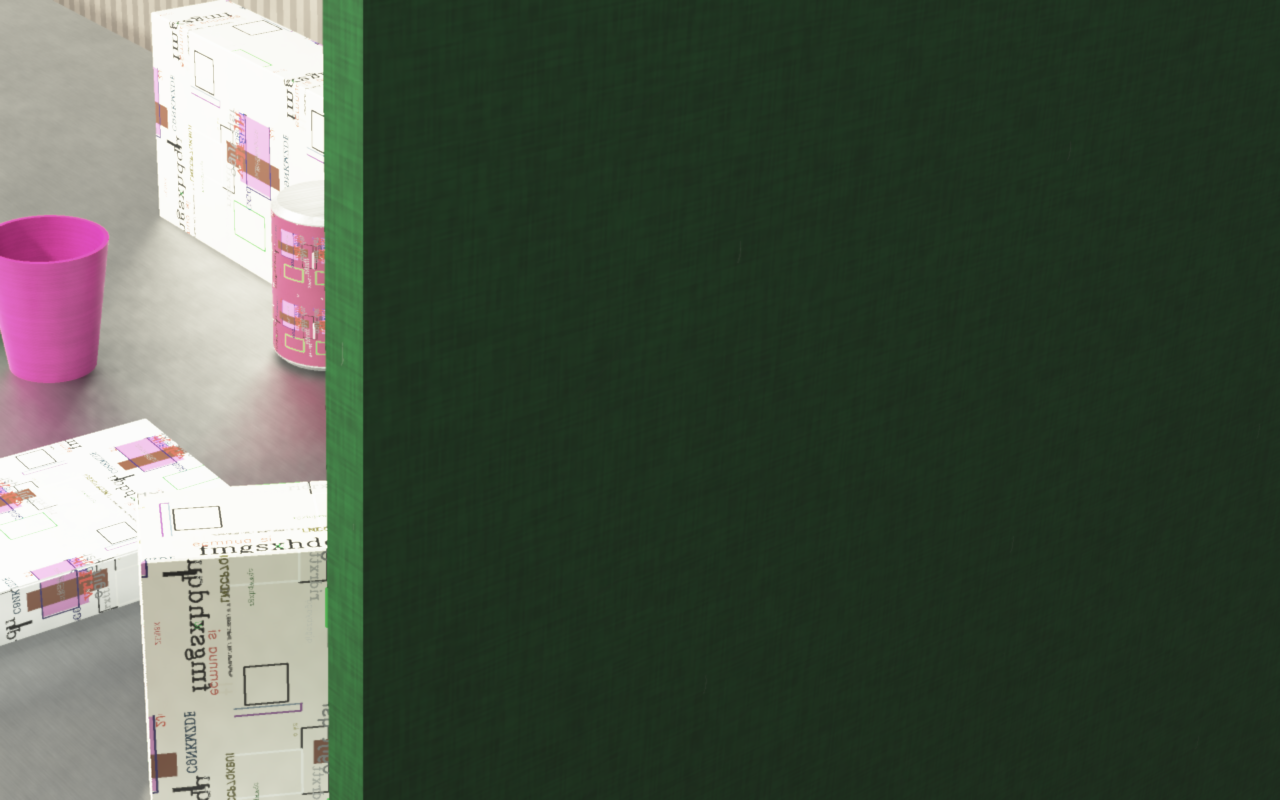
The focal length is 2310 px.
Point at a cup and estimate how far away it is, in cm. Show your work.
Location: (52, 295)
Endpoints: (54, 215), (54, 382)
Apparent span = 382 - 215 = 167 px
Physical span ~ 11.2 cm
Depth = focal length * physical span / apparent span = 2310 * 11.2 / 167 = 154.9 cm
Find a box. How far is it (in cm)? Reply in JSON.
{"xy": [235, 641], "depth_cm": 102.8}
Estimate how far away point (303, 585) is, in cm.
102.3
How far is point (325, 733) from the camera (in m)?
1.061
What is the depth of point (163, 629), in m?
1.017
